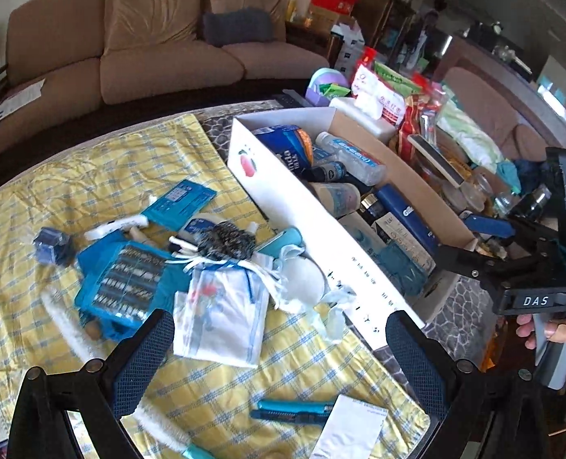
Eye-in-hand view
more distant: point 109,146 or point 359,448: point 109,146
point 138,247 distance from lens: 27 cm
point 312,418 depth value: 23 cm
